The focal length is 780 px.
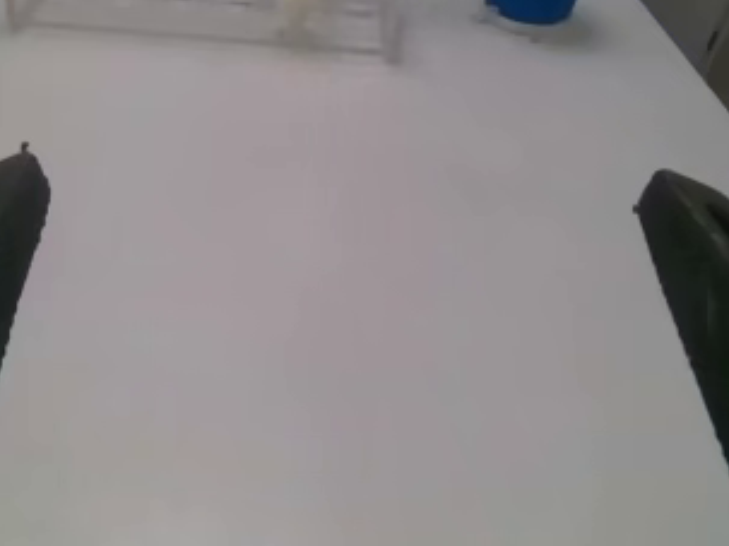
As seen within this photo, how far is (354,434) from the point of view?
276mm

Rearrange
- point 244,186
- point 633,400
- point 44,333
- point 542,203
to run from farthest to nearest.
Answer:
point 542,203
point 244,186
point 633,400
point 44,333

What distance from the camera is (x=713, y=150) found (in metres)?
0.451

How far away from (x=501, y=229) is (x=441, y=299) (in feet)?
0.195

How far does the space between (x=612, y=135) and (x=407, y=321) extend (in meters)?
0.200

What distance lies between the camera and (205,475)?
254 mm

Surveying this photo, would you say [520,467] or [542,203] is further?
[542,203]

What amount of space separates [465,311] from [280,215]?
0.306 ft

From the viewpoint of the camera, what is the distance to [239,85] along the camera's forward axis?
1.407ft

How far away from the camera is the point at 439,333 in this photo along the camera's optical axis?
0.317 meters

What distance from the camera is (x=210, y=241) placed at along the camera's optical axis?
0.335 metres

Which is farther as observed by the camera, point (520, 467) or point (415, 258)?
point (415, 258)

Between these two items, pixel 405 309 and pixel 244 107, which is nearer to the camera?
pixel 405 309

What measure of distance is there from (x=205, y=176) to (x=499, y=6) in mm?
261

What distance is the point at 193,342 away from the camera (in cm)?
29.3

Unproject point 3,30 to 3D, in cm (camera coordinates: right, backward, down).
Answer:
(-21.7, -44.1, -14.6)

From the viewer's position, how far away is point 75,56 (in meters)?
0.429

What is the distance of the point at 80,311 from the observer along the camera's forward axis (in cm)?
29.5

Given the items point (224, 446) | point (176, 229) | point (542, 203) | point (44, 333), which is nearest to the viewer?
point (224, 446)

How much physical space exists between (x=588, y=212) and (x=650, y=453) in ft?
0.447

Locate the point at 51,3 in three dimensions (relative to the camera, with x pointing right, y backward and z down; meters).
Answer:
(-0.196, -0.461, -0.169)

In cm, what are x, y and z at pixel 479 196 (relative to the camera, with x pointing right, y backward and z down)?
(5.5, -38.8, -3.8)
